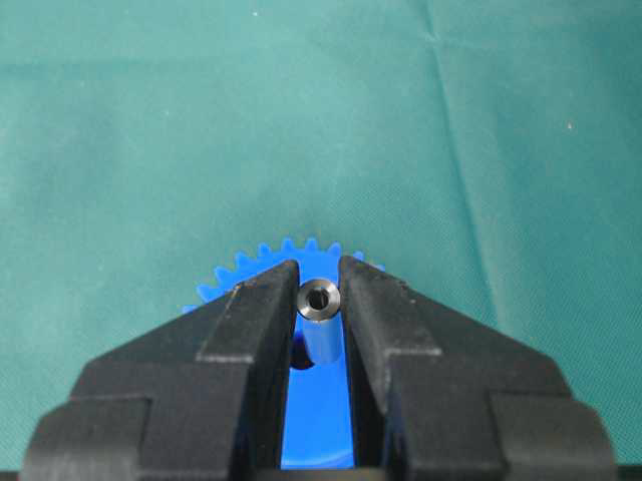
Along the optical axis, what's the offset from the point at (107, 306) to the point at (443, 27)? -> My estimate is 4.4 cm.
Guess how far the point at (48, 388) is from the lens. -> The depth is 21.8 cm.
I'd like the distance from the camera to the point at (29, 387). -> Somewhere near 21.7 cm.
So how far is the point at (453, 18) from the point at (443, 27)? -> Around 0.6 cm, point to point.
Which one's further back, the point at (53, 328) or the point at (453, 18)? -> the point at (453, 18)
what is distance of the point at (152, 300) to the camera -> About 22.3 cm from the camera.
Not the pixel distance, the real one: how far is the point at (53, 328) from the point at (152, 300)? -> Somewhere around 3.5 cm.
